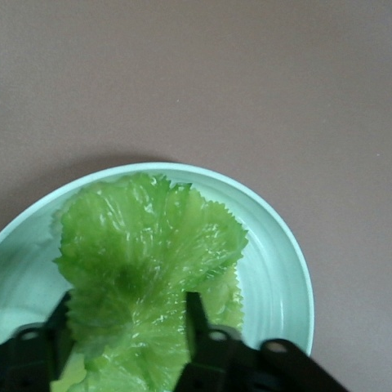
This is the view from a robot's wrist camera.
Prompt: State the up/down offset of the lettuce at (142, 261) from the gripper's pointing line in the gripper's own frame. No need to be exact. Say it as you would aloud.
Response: Three centimetres up.

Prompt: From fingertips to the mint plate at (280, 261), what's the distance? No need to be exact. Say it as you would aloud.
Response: Nine centimetres.

